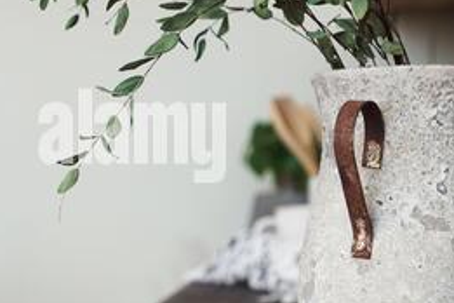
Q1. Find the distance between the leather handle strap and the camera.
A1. I'd say 89.8cm.

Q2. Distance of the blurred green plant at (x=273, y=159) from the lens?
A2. Looks like 185.5cm.

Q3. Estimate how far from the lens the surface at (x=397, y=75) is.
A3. Depth: 91.9cm.

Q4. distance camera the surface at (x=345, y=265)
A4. It's about 92.4cm away.

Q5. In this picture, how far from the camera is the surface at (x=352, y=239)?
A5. The surface at (x=352, y=239) sits about 92.4cm away.

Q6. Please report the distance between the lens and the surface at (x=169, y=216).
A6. That's 202.9cm.

